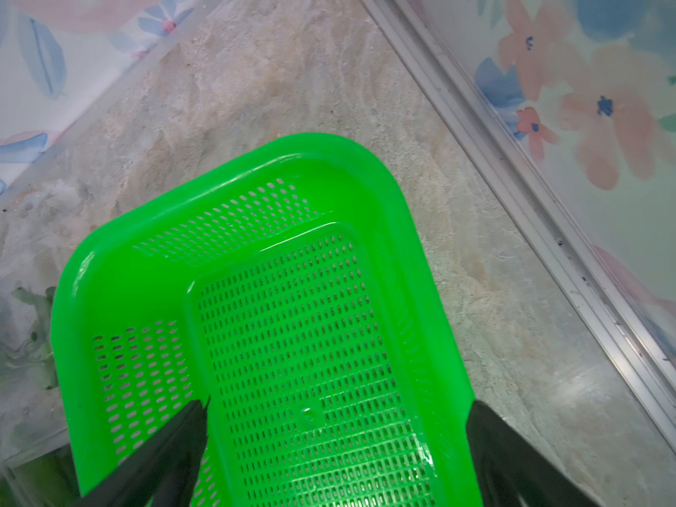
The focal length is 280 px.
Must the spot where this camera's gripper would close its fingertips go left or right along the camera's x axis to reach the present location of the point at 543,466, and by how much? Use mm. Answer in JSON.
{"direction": "right", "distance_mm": 46}

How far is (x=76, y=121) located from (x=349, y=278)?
39.3 cm

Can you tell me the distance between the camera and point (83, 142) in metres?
0.350

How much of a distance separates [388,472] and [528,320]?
168 mm

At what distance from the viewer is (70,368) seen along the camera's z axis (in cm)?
20.8

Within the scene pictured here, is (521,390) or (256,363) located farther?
(256,363)

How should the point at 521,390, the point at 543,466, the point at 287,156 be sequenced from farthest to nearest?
the point at 521,390, the point at 287,156, the point at 543,466

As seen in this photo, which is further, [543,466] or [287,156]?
[287,156]

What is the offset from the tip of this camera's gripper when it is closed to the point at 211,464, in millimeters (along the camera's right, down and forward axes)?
(-39, 7, -11)

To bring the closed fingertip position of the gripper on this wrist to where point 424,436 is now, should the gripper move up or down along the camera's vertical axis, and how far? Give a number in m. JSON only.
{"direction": "down", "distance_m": 0.093}

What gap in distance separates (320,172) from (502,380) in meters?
0.210

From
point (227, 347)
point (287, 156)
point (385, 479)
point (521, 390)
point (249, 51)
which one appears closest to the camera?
point (287, 156)

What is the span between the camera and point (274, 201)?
0.219m

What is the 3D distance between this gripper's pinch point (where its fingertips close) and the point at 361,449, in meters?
0.191

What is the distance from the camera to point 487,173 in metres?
0.244

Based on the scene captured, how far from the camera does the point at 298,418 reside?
0.864 ft

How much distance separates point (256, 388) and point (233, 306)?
7.6 cm

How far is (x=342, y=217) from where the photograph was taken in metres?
0.256

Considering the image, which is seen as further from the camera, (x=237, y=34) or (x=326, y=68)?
(x=237, y=34)

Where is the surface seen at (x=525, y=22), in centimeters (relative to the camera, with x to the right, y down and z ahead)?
(12.3, -14.1, 18.4)

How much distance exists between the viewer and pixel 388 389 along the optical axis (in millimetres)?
247

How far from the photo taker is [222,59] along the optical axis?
311 mm

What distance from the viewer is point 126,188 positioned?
330 mm

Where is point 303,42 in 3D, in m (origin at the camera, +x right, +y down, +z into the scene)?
(-0.034, -0.201, 0.290)

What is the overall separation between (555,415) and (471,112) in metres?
0.251

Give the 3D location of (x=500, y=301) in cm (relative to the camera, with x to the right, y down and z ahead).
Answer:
(13.3, 3.7, 23.0)

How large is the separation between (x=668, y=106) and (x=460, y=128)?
0.443ft
